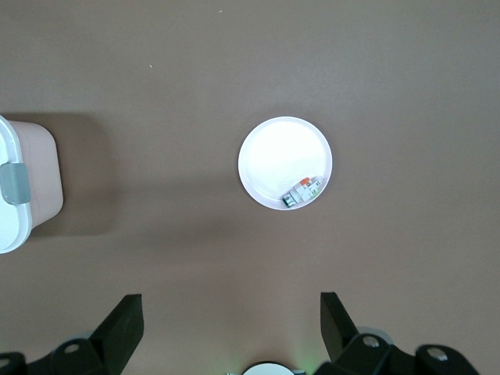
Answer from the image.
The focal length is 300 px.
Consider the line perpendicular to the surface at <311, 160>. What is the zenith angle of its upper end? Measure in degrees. Around 1°
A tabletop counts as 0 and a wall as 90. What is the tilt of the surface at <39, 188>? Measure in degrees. Around 76°
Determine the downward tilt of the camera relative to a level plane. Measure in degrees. Around 79°
